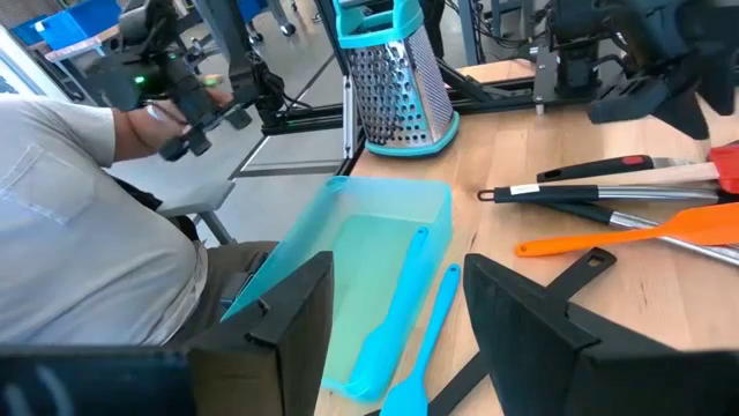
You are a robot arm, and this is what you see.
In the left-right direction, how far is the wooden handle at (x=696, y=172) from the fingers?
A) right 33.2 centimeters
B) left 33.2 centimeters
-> A
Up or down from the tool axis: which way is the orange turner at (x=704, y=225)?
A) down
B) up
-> A
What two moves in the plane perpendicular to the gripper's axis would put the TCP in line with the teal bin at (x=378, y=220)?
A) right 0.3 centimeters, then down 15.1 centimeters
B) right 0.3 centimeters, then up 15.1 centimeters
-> A
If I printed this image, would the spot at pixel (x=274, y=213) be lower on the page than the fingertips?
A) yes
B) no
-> B
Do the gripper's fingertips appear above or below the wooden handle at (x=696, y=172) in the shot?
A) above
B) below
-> B
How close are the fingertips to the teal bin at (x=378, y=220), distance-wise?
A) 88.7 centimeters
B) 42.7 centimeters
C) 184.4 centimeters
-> B
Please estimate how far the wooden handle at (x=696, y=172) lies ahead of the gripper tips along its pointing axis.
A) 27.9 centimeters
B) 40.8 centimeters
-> A
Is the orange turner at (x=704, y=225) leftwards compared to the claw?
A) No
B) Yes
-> A
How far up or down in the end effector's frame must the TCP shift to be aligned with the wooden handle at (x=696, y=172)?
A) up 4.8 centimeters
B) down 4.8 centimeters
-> B
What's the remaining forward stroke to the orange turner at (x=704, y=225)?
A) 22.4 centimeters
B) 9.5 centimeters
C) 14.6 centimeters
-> A
